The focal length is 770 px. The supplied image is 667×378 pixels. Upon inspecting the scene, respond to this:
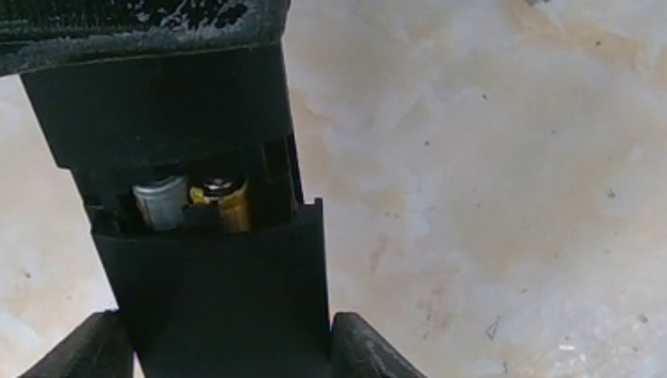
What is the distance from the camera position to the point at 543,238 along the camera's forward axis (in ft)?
0.73

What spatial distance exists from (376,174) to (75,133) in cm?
12.5

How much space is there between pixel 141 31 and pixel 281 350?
0.238ft

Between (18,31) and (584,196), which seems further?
(584,196)

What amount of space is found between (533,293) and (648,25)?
0.256 feet

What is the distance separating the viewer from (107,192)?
12.2cm

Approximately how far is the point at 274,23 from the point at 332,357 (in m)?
0.07

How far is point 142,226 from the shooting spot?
0.13m

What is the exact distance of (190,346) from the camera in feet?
0.46

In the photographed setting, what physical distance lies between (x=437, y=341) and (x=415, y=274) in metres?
0.02

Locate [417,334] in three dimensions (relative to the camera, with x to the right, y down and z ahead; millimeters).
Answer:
(24, 43, 228)

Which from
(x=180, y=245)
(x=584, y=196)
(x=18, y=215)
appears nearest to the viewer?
(x=180, y=245)

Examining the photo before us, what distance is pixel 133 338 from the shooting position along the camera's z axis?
13.8 cm

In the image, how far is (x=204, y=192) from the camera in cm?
12.3

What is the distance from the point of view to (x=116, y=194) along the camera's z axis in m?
0.12

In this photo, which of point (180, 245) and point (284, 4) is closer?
point (284, 4)

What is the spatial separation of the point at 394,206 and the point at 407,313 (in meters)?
0.03

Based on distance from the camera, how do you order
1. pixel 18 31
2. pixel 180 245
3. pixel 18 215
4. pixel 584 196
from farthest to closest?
1. pixel 18 215
2. pixel 584 196
3. pixel 180 245
4. pixel 18 31

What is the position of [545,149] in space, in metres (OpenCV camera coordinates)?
(0.058, -0.010, 0.220)

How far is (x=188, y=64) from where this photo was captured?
0.344ft

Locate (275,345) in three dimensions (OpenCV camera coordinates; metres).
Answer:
(-0.011, 0.029, 0.141)

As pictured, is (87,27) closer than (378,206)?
Yes

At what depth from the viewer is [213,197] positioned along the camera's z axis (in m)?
0.12
